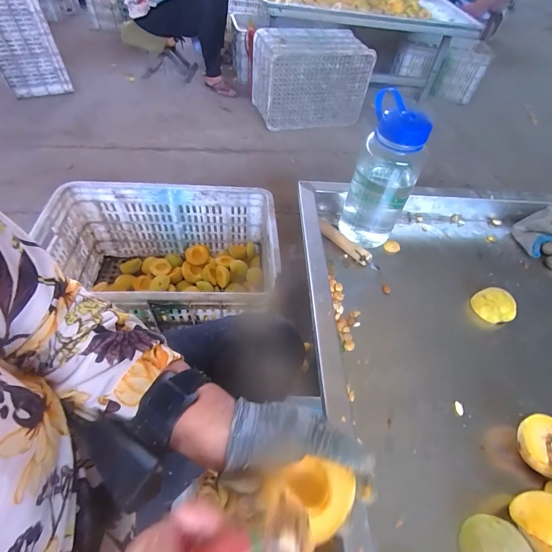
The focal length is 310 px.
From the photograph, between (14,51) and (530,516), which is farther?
(14,51)

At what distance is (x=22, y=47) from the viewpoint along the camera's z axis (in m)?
1.355

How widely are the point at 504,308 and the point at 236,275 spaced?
0.627 meters

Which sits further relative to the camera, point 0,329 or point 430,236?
point 430,236

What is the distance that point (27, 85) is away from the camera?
4.757 feet

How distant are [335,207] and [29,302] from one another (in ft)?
1.594

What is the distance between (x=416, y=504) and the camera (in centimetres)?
31.3

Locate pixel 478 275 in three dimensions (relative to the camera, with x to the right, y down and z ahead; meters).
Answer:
(0.346, -0.001, 0.524)

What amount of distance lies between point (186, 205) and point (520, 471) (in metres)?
0.825

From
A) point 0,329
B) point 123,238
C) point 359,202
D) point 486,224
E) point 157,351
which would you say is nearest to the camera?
point 0,329

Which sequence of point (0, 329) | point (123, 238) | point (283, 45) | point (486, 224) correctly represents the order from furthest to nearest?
point (283, 45)
point (123, 238)
point (486, 224)
point (0, 329)

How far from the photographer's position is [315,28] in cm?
140.0

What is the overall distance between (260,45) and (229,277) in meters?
1.114

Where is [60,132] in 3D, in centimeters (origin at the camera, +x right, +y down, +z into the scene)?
(-97.1, -64.9, 138.3)

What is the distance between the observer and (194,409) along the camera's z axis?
246 mm

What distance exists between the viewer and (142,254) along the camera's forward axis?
97.6 cm

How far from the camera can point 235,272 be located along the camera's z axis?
0.887m

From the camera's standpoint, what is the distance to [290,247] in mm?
1060

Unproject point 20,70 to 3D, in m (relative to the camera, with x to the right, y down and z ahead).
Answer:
(-1.169, -0.938, 1.403)

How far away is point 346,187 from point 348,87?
1196 mm

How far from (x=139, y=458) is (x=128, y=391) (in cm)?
5.1

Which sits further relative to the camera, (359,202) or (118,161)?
(118,161)

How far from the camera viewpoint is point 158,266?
921 mm
